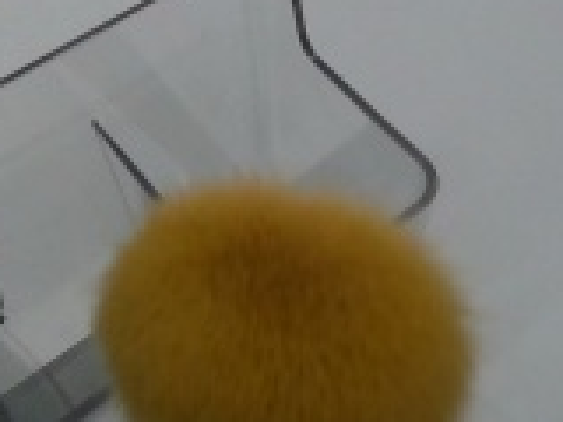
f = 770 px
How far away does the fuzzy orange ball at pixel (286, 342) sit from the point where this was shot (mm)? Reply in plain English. The fuzzy orange ball at pixel (286, 342) appears at a camera distance of 61 mm.
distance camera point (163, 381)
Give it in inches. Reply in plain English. In this image, the depth of point (163, 381) is roughly 2.5 in.
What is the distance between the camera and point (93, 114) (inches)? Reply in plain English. Point (93, 114) has a depth from the camera of 6.2 in.
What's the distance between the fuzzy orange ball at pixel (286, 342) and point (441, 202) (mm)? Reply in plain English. Measured point to point, the fuzzy orange ball at pixel (286, 342) and point (441, 202) are 185 mm apart.
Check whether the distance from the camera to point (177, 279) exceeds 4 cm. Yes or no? Yes
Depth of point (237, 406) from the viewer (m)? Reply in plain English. Relative to the camera, point (237, 406) sits at a depth of 0.061 m.
